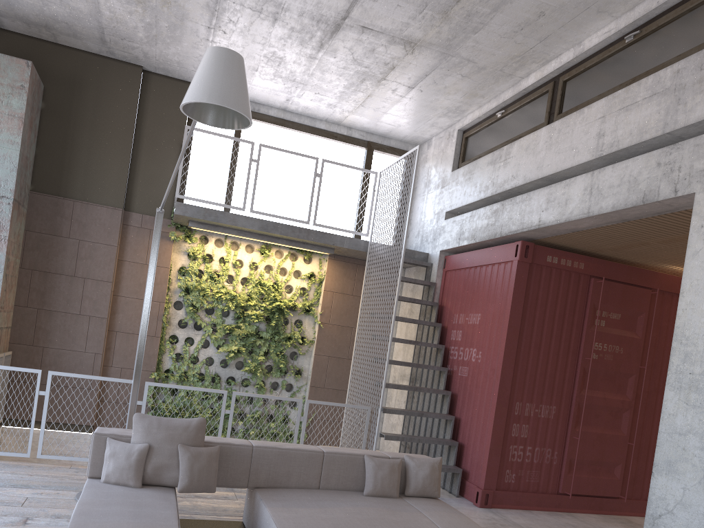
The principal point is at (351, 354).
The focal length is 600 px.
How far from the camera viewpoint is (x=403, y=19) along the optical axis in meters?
6.20

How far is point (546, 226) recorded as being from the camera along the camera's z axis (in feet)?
20.6

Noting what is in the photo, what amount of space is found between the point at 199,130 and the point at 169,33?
1139 mm

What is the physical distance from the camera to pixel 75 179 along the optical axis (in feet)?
26.7

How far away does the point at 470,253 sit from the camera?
26.1ft

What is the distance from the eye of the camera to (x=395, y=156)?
9.80 metres

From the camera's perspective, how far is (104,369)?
849 cm

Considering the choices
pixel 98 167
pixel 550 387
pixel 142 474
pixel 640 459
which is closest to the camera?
pixel 142 474

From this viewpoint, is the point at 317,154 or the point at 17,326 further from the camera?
the point at 317,154

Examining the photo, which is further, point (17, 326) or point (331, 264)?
point (331, 264)

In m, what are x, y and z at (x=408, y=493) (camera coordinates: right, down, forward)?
(0.50, 1.23, 5.35)

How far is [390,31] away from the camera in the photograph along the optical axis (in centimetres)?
647

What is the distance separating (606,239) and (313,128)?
495 centimetres

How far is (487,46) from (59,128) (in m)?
5.58

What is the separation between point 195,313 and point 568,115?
564 cm

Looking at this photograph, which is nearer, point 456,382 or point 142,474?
point 142,474

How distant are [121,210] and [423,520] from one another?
20.2 feet

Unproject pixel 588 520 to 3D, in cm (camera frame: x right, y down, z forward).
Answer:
(278, 194, 709)

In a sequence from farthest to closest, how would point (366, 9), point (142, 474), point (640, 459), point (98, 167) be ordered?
1. point (98, 167)
2. point (640, 459)
3. point (366, 9)
4. point (142, 474)

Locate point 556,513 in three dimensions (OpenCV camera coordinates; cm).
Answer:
(244, 189, 720)

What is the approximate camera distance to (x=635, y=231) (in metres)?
5.97

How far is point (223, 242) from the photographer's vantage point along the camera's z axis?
912cm

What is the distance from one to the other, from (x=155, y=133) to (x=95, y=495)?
6044 millimetres
